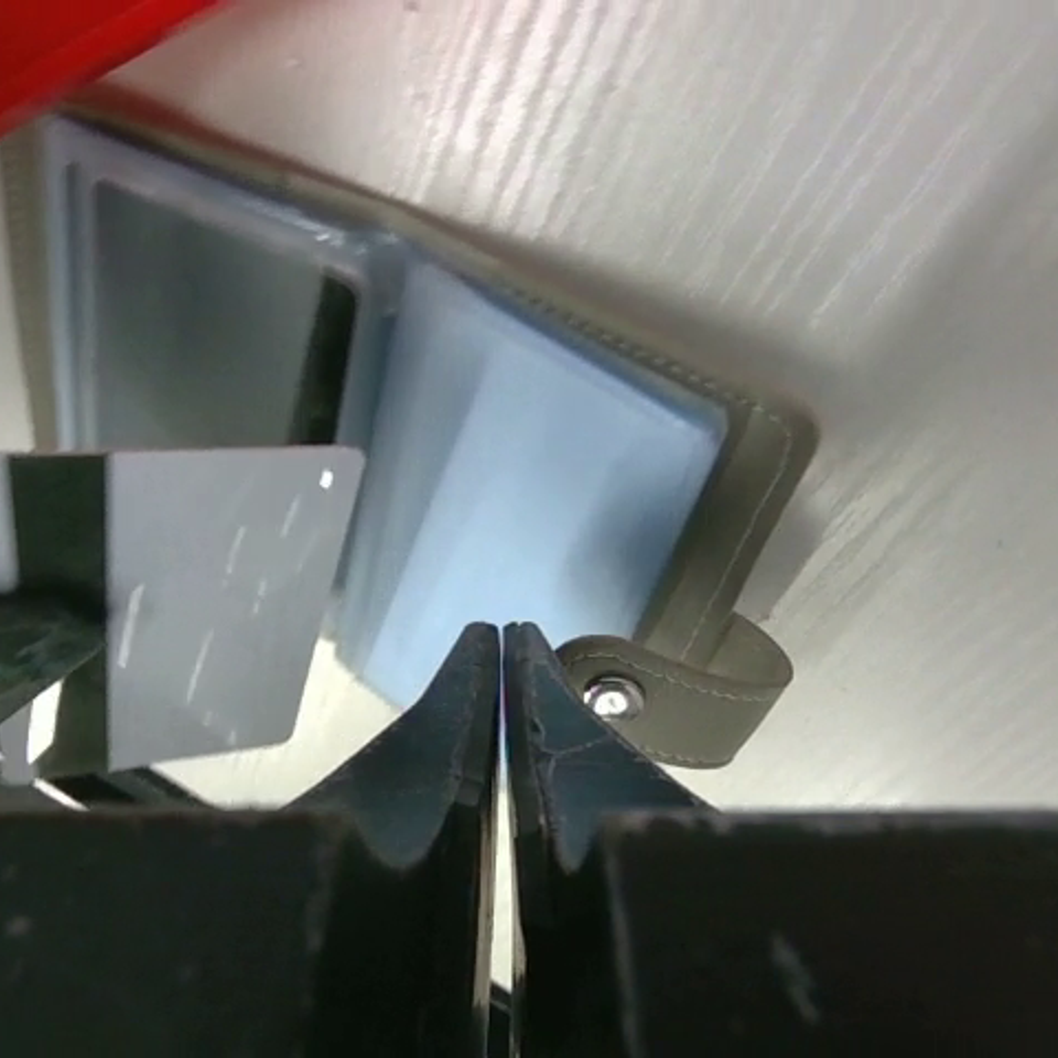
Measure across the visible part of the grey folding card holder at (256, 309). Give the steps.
Physical size ≈ 17.5 cm
Edges: (11, 255), (776, 645)
Size in the image = √((776 − 11)² + (645 − 255)²) = 859 px
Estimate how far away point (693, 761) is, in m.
0.161
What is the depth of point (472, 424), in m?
0.170
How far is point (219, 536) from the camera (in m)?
0.152
